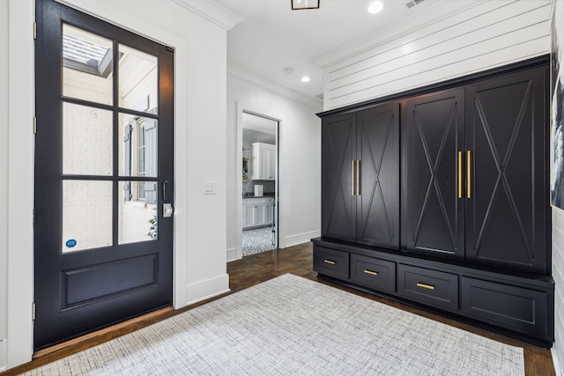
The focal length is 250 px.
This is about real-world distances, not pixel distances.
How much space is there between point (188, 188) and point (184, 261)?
2.26 feet

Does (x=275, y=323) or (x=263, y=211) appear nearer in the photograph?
(x=275, y=323)

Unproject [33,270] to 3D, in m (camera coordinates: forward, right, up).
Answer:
(1.67, -1.64, -0.55)

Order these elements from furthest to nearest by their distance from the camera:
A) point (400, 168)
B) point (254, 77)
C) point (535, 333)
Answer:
point (254, 77), point (400, 168), point (535, 333)

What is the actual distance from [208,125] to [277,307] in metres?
1.91

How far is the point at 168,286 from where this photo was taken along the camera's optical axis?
7.64 ft

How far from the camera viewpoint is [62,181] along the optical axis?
5.86 ft

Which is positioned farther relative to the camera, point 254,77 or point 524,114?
point 254,77

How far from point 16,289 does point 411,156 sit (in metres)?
3.23

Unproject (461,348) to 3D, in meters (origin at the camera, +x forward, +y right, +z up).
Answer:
(1.78, 1.26, -1.13)

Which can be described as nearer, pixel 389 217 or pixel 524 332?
pixel 524 332

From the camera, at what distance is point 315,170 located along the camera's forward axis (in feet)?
17.9

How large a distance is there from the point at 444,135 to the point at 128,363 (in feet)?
9.89

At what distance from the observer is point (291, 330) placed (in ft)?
6.56

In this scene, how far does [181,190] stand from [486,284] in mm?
2676

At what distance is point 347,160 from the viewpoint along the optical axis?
2.99 m

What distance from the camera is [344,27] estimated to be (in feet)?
9.46

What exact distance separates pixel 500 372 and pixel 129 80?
333 centimetres

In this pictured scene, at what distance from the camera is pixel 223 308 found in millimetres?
2352

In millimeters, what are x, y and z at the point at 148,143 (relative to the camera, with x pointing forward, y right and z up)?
(2209, -1165, 384)

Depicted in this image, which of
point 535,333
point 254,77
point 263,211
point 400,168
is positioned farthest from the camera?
point 263,211

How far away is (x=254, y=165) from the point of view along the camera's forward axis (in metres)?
7.35

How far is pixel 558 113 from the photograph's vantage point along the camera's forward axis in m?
1.38
